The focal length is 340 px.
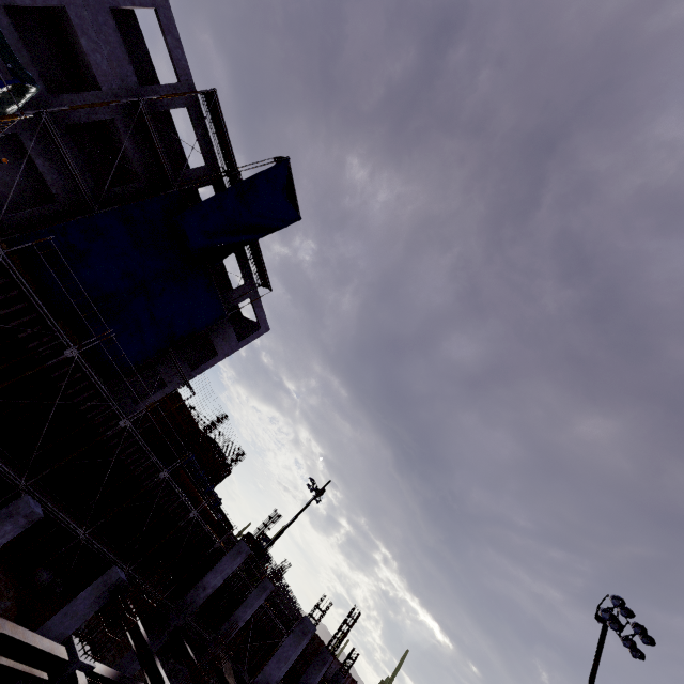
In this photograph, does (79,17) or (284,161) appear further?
(284,161)

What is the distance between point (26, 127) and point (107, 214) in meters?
4.25

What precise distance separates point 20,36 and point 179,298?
13866mm

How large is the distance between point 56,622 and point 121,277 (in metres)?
14.3

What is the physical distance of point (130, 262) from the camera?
58.0 ft

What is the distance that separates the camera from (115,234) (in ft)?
55.2

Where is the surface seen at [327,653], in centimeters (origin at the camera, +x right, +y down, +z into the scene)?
(-75, 1617, 1775)

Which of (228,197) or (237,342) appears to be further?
(237,342)

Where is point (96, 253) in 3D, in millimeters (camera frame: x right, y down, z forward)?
(-11834, -4254, 16500)

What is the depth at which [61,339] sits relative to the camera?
1252cm

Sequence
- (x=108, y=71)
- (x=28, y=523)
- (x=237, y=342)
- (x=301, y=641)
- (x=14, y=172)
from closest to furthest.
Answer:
(x=28, y=523) < (x=301, y=641) < (x=108, y=71) < (x=14, y=172) < (x=237, y=342)

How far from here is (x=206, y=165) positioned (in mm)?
20578

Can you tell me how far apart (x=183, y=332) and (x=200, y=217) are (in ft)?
22.7

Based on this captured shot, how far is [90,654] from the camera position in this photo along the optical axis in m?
6.90

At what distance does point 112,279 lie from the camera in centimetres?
1734

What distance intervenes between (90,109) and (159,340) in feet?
38.0

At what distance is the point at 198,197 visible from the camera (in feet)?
80.8

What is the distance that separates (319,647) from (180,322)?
41.1m

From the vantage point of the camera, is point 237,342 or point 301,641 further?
point 237,342

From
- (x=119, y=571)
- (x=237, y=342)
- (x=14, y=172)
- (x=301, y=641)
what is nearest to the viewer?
(x=119, y=571)

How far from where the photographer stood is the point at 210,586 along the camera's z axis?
1648 cm

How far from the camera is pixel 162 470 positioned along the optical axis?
63.4 ft

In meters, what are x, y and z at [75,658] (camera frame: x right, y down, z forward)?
(-5.24, 6.23, 6.72)
